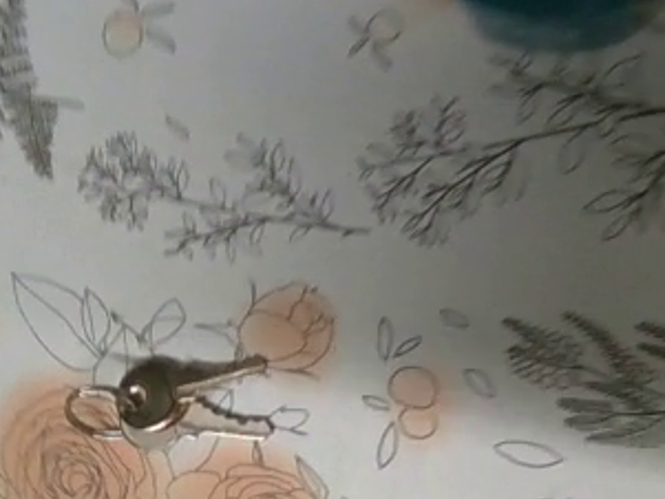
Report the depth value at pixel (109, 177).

approx. 17.1 centimetres

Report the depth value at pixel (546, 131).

approx. 14.5 centimetres

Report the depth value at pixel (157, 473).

approx. 17.2 centimetres

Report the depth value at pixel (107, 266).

approx. 17.3 centimetres

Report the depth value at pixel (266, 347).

approx. 16.3 centimetres

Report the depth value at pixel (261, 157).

approx. 16.1 centimetres

